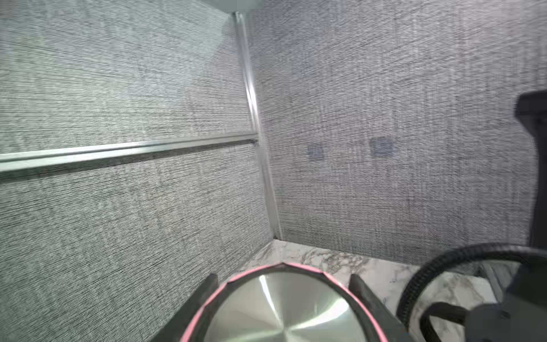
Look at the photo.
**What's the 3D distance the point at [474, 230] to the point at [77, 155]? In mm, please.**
1002

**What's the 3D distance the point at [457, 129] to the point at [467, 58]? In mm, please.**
160

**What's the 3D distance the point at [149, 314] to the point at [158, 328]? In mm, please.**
51

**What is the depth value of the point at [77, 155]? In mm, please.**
411

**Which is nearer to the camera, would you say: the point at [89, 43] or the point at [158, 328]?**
point at [89, 43]

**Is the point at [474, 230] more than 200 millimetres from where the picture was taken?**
yes

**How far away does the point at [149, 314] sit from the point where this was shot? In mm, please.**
530

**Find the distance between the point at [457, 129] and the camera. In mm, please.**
504

